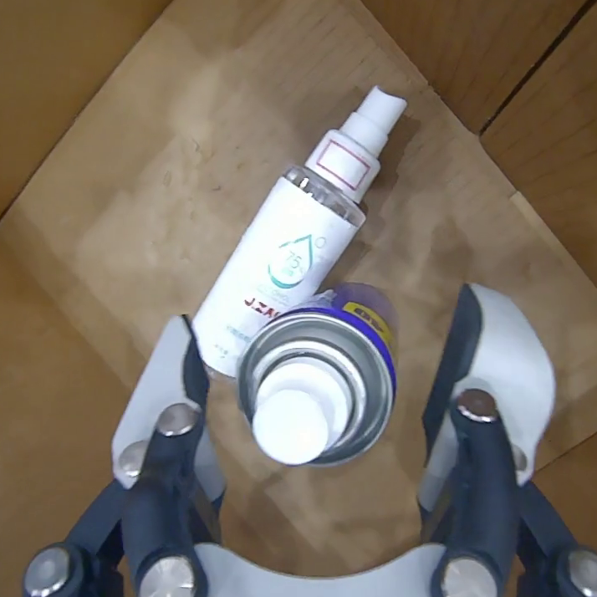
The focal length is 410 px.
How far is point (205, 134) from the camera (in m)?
0.20
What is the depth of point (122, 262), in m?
0.21
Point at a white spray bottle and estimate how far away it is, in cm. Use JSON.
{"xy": [307, 219], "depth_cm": 14.8}
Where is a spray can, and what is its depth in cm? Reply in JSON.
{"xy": [318, 369], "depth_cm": 9.1}
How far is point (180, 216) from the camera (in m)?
0.20
